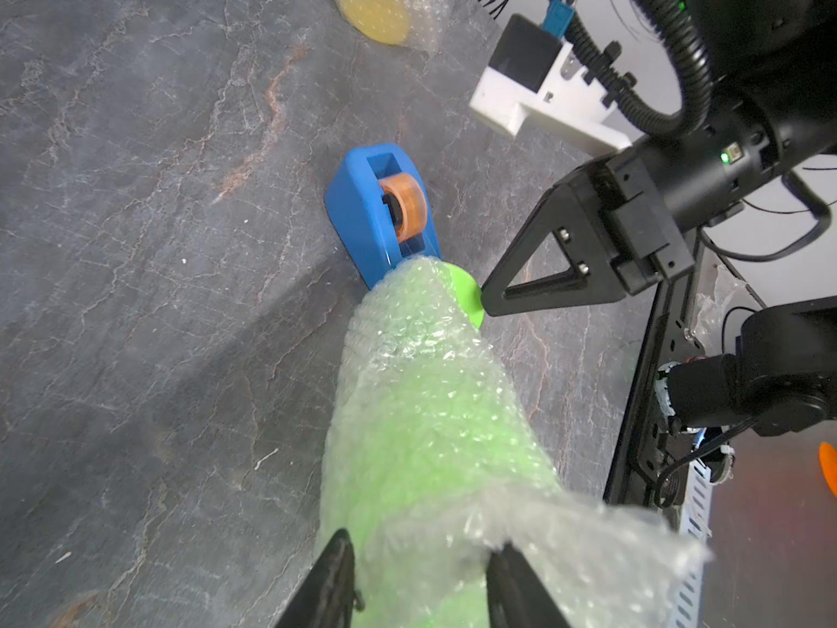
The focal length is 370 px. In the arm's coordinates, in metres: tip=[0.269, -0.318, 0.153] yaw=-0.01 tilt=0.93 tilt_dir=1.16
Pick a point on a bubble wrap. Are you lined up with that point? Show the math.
Bubble wrap: at (409, 23)
Where the gripper would land if lowered vertically: (305, 505)
Error right in the image ≈ 0.048 m
Error up in the image ≈ 0.384 m
Image right, in the arm's axes = (cos(yaw), sin(yaw)) = (cos(-0.01), sin(-0.01)) = (1.000, -0.010)
Image up, in the arm's axes = (-sin(yaw), cos(yaw)) = (0.010, 1.000)
Move = error right · image right + error up · image up = 0.048 · (1.000, -0.010) + 0.384 · (0.010, 1.000) = (0.052, 0.384) m
Target = tip + move = (0.269, -0.318) + (0.052, 0.384) = (0.321, 0.066) m
Length of the move = √(0.052² + 0.384²) = 0.388 m
Lined up (within 0.02 m)? 0.388 ≥ 0.02, so no
